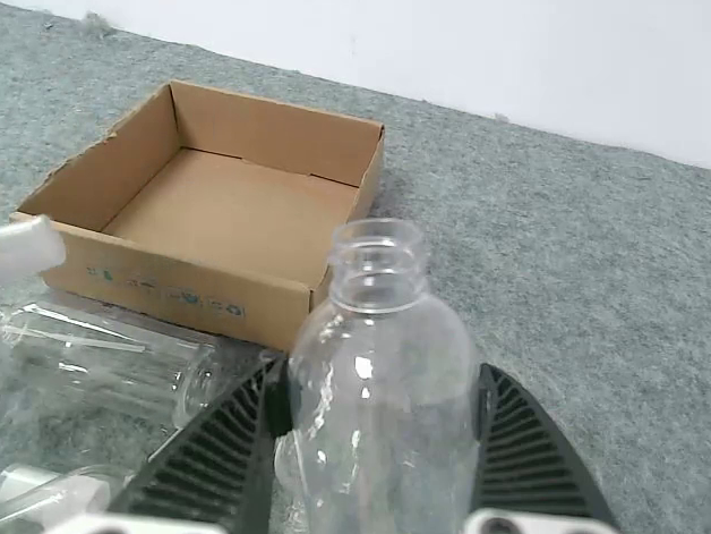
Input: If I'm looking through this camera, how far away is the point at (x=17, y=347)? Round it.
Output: roughly 0.26 m
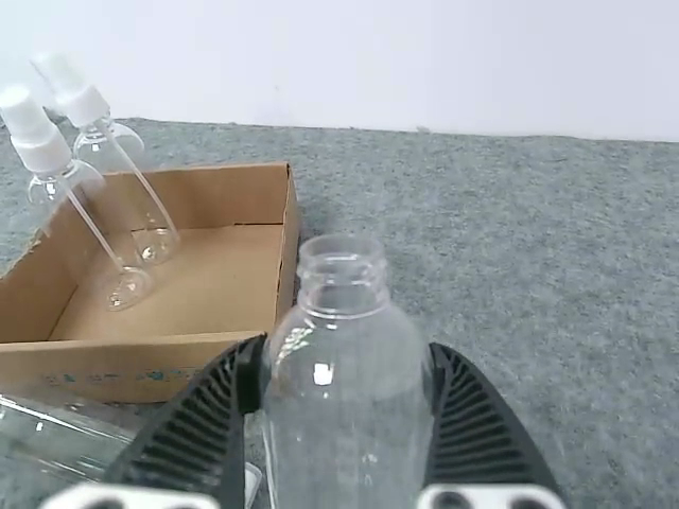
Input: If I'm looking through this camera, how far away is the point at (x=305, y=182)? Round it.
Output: roughly 0.36 m
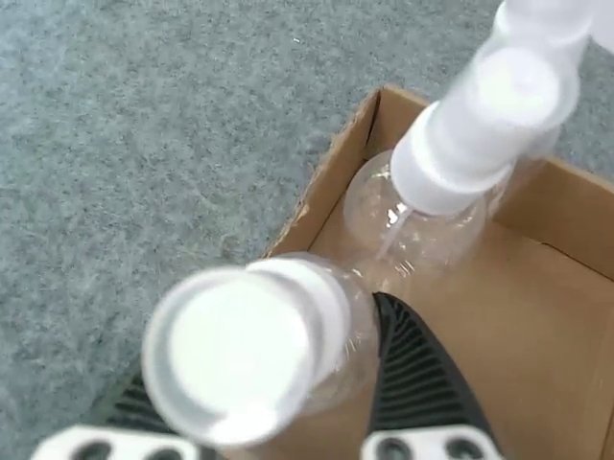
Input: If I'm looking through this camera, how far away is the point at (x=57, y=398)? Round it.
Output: roughly 0.21 m
